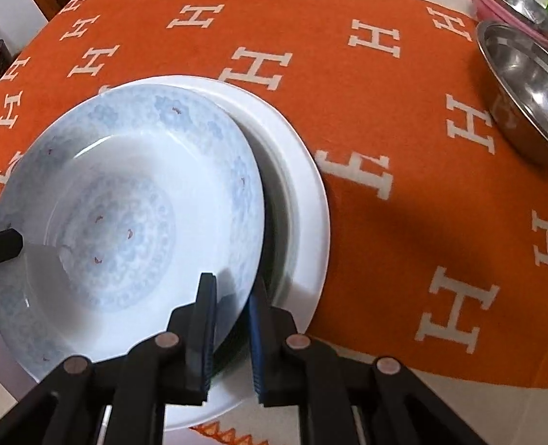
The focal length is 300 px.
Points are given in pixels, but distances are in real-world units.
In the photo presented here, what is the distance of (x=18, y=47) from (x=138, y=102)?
1.556m

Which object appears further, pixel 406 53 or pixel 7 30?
pixel 7 30

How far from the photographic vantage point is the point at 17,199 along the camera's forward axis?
0.142 meters

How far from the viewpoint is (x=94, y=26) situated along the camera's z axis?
0.250 metres

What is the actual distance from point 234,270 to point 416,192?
12.0 centimetres

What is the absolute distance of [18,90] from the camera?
8.87 inches

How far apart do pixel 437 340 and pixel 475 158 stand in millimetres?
126

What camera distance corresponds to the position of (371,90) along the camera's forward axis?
0.194 metres

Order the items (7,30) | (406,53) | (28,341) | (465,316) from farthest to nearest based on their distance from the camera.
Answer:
(7,30) → (406,53) → (465,316) → (28,341)

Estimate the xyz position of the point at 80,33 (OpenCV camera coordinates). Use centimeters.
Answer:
(-22.6, -23.0, 24.8)

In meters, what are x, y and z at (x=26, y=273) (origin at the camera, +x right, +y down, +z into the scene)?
(-0.156, 0.036, 0.139)

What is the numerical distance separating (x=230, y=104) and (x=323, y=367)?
15.4cm

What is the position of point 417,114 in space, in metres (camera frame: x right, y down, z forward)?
(0.106, -0.074, 0.186)

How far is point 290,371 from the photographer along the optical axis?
7.4 cm

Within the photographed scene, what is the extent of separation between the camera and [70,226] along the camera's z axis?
0.507 ft

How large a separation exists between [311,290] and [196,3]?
301 mm

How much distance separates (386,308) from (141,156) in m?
0.165

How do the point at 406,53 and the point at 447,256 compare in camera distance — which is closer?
the point at 447,256

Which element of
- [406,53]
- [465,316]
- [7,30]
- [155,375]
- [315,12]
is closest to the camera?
[155,375]

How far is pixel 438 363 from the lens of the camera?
0.135 m

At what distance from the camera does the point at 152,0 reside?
10.09 inches

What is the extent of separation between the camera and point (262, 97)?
0.636 ft

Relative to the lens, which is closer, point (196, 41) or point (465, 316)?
point (465, 316)
